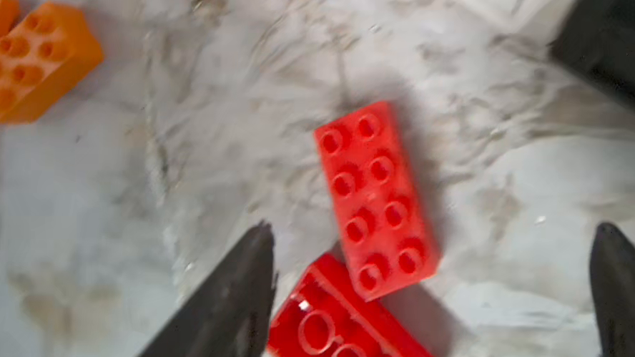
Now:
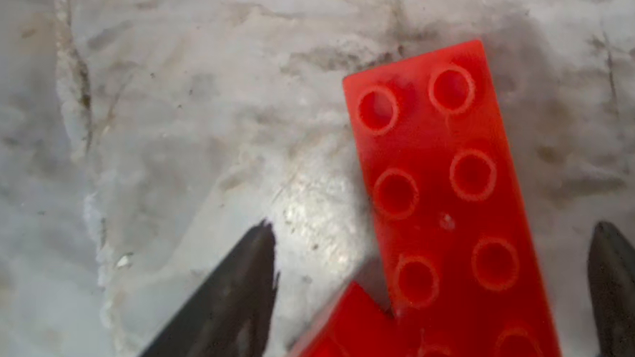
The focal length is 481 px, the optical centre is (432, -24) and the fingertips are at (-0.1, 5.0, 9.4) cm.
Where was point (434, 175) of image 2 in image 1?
[361, 173]
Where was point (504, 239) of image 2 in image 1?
[399, 201]
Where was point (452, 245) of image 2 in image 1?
[372, 208]
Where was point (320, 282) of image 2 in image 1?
[308, 260]
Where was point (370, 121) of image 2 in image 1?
[327, 149]
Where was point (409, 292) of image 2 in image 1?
[351, 239]
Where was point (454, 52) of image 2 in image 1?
[370, 107]
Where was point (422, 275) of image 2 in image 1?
[357, 228]
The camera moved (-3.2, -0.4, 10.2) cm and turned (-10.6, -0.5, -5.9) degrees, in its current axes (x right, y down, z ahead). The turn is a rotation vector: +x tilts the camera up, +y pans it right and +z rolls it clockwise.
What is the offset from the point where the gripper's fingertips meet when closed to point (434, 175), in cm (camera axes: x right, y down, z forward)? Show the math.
In image 1: (361, 173)
Lens distortion: small, but non-square pixels can throw off triangulation
Estimated depth ≈ 10.0 cm
Right of the camera ≈ 0.1 cm
Down from the camera ≈ 3.9 cm
From the fingertips = (right, down, depth) - fingertips = (0.1, 3.9, 10.0) - (-0.1, 5.0, 9.4) = (0.2, -1.1, 0.6) cm
Would closing now pinch that exact spot? maybe
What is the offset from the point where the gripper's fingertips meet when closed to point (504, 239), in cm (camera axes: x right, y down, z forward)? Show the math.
In image 1: (399, 201)
Lens distortion: small
Without the rotation = (399, 201) rotated by (10.6, 0.5, 5.9) degrees = (388, 96)
Disparity in y = 96 - 239 = -143 px
Pixels from centre = 96 - (-24) = 120 px
Depth = (focal length * move down - pixels from centre * move ahead) / disparity = (481 * (-0.4) - 120 * 10.2) / (-143) = (-192.4 - 1224) / (-143) = -1416.4 / (-143) = 9.9 cm
Right of the camera ≈ 1.5 cm
Down from the camera ≈ 5.0 cm
From the fingertips = (right, down, depth) - fingertips = (1.5, 5.0, 9.9) - (-0.1, 5.0, 9.4) = (1.6, 0.0, 0.5) cm
Would closing now pinch that exact spot? yes
